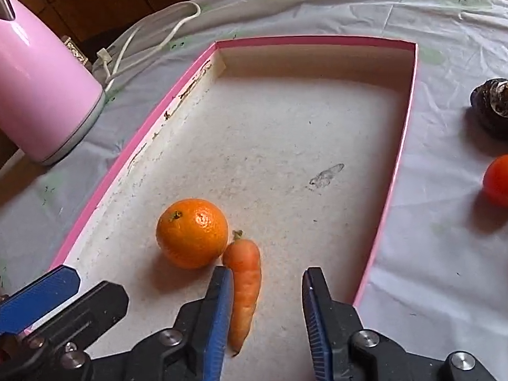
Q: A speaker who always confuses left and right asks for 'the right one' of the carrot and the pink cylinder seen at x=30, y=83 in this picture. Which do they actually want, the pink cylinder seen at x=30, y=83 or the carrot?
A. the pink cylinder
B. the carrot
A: A
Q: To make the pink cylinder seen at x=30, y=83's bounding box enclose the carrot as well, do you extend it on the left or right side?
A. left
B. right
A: B
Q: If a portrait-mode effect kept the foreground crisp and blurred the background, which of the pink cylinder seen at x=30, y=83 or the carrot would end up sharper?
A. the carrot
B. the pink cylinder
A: A
